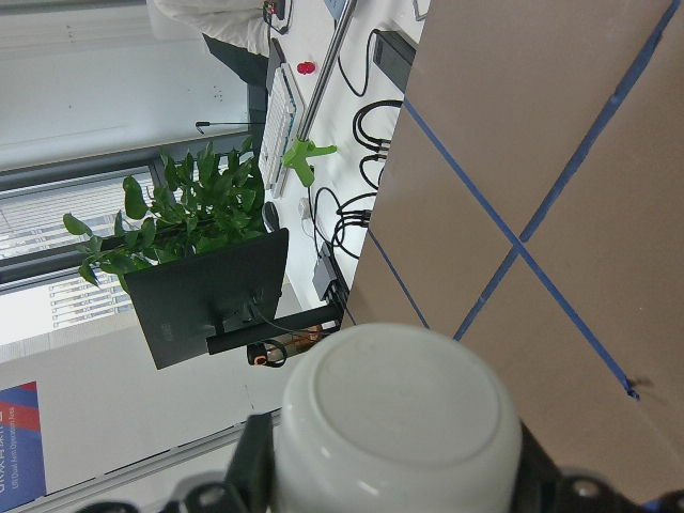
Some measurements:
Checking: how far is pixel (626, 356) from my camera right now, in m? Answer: It's 0.40 m away.
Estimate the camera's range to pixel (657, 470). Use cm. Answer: 40 cm, roughly.
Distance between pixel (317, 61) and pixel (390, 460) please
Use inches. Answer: About 39 in apart.
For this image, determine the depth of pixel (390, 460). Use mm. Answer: It's roughly 103 mm from the lens.
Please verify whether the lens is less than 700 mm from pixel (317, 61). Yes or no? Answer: No
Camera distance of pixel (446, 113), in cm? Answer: It's 54 cm away.
